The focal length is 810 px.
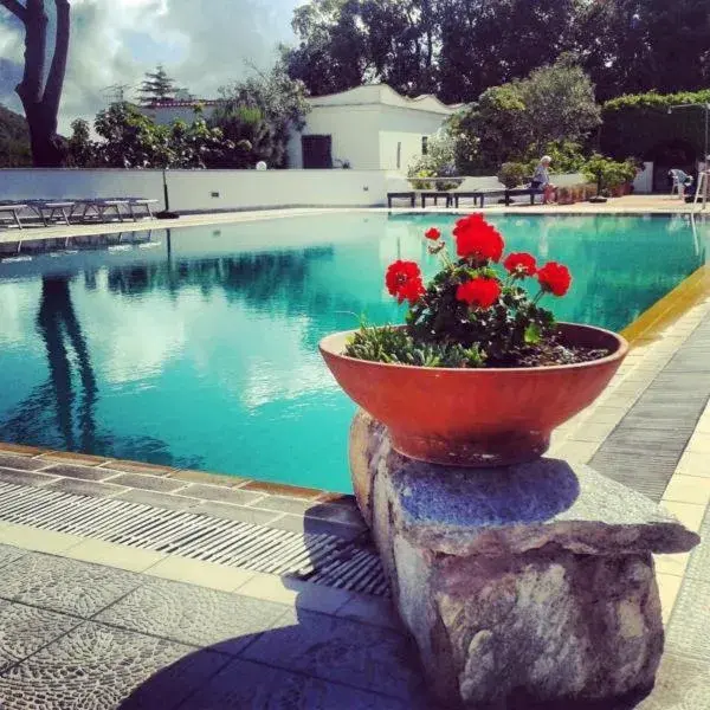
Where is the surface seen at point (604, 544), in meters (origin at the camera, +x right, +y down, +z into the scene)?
(0.54, 0.41, 1.74)

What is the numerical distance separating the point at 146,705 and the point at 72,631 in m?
0.44

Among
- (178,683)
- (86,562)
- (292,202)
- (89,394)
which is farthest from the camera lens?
(292,202)

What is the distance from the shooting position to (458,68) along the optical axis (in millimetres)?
36250

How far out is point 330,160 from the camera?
28312 millimetres

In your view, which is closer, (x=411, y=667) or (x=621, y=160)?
(x=411, y=667)

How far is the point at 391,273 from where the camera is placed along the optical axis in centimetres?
215

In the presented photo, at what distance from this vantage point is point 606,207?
2098cm

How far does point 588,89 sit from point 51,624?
27.3 meters

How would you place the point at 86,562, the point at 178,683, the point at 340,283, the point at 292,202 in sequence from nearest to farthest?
the point at 178,683 → the point at 86,562 → the point at 340,283 → the point at 292,202

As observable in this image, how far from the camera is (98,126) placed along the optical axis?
73.6 feet

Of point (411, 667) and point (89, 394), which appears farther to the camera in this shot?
point (89, 394)

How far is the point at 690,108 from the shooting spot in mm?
26875

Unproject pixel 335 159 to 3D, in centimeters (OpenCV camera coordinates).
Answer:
(-68, -683, 2823)

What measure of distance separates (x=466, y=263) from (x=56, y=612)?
1498 mm

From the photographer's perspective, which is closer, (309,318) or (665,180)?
(309,318)

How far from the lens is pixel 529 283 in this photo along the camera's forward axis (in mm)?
10047

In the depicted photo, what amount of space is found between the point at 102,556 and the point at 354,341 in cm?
123

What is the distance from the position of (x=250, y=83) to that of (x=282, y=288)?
1815cm

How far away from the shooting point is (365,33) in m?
36.5

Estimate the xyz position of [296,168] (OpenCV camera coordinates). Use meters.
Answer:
(-2.03, -6.45, 28.02)

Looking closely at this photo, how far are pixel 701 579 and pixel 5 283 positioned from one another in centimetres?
1041

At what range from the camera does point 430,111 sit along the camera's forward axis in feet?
97.4
